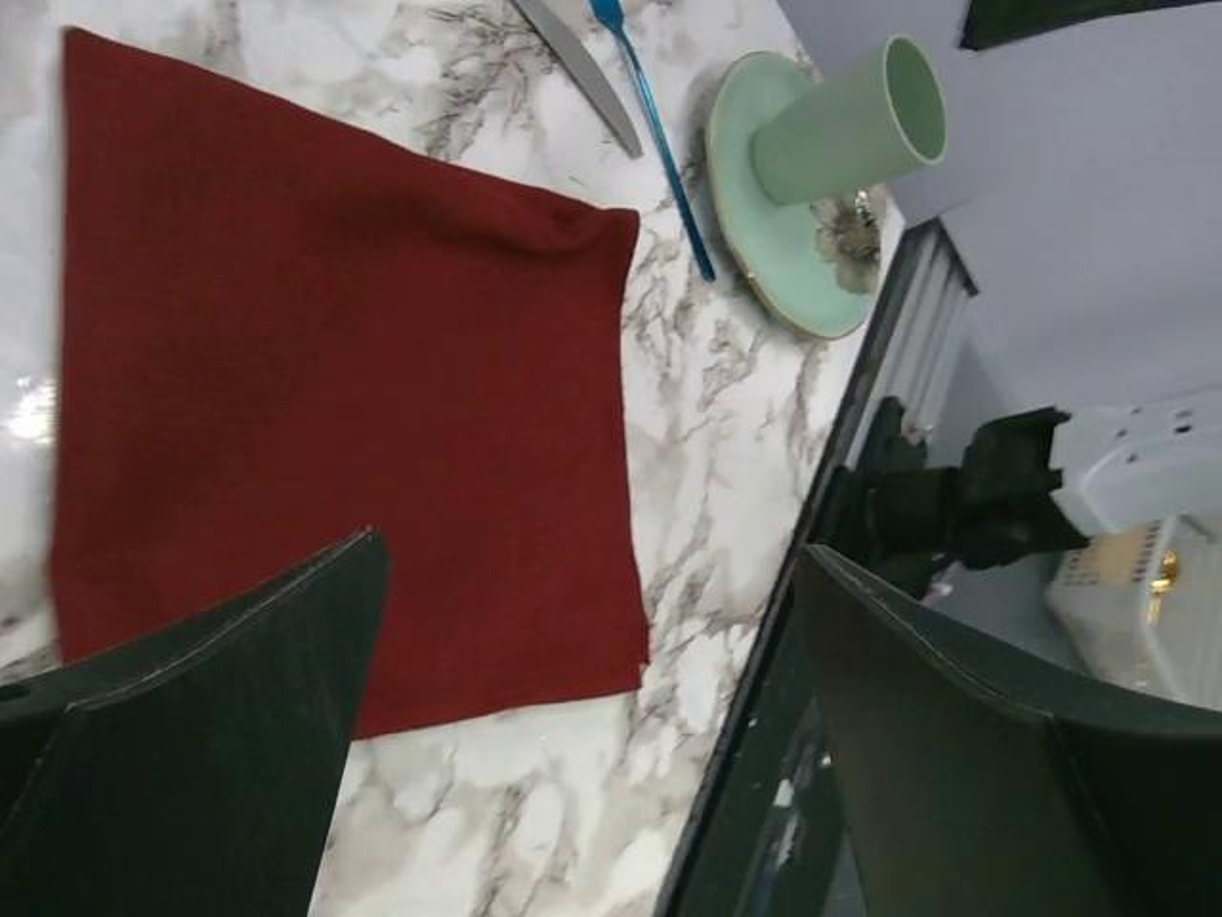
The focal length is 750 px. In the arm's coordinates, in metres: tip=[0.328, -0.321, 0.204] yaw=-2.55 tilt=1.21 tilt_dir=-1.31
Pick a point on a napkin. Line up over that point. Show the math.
Napkin: pixel (333, 333)
Spot straight below the gripper: (298, 592)
Error right in the image: about 0.003 m
Error up in the image: about 0.104 m
Image right, in the arm's axes = (cos(yaw), sin(yaw)) = (cos(-2.55), sin(-2.55)) = (-0.830, -0.558)
Image up, in the arm's axes = (-sin(yaw), cos(yaw)) = (0.558, -0.830)
Move = error right * image right + error up * image up = 0.003 * (-0.830, -0.558) + 0.104 * (0.558, -0.830) = (0.056, -0.088) m
Goal = tip + move = (0.328, -0.321) + (0.056, -0.088) = (0.384, -0.409) m
Distance to move = sqrt(0.056^2 + (-0.088)^2) = 0.104 m
Lined up to begin with (within 0.02 m)? 0.104 >= 0.02, so no
